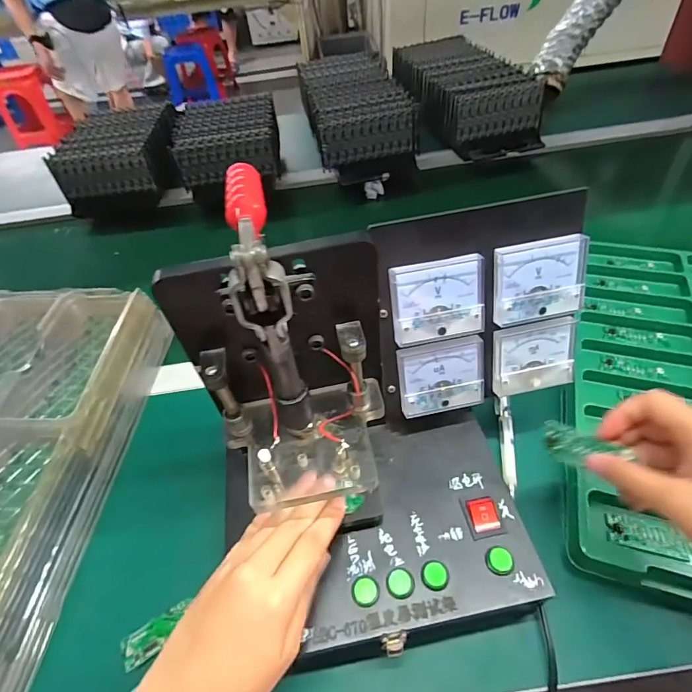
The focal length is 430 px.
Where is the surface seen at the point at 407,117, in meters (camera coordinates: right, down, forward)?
(0.103, -0.384, 0.716)

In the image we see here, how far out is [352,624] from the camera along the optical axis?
0.897 ft

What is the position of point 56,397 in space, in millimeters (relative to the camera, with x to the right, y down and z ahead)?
(-289, 51, 425)

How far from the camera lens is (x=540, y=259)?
305 millimetres

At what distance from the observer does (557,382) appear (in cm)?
34.6

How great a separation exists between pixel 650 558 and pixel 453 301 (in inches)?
9.17

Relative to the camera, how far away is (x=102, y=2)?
2.039 m

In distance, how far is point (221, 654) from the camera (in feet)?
0.753

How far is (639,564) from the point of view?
30.0 cm

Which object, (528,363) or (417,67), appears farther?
(417,67)

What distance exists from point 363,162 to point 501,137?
257mm

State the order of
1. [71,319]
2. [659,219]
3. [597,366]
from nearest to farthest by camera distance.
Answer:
[597,366]
[71,319]
[659,219]

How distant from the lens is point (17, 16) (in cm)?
189.2

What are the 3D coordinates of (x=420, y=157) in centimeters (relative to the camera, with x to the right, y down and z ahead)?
(13.2, -33.4, 75.3)

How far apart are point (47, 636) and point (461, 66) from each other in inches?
40.43

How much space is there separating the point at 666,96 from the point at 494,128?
43.0 cm

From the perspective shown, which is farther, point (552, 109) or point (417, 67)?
point (552, 109)

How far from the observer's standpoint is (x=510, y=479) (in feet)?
1.216

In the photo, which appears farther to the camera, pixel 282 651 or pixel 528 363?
pixel 528 363

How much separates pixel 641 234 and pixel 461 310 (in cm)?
97.2

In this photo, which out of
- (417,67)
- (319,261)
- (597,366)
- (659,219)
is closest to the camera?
(319,261)

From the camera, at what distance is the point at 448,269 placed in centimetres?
29.6

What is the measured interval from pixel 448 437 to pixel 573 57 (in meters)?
0.946
